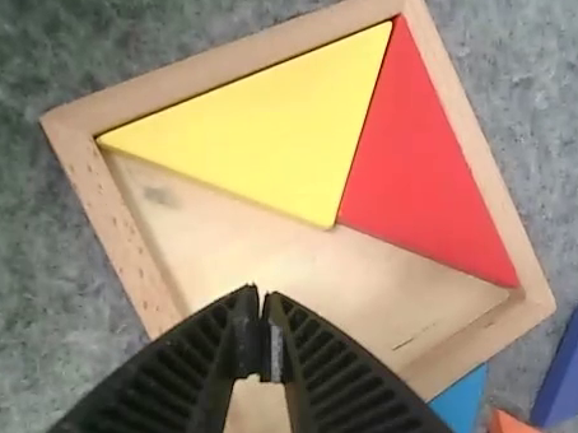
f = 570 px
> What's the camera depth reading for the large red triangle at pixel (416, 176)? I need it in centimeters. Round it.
18 cm.
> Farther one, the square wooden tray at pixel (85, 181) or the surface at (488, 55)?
The surface at (488, 55).
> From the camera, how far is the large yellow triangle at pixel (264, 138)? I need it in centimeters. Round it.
16 cm.
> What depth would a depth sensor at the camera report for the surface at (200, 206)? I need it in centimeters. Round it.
16 cm.
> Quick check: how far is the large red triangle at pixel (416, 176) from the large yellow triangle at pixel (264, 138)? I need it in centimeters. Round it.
5 cm.
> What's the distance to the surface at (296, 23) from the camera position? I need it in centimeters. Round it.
17 cm.
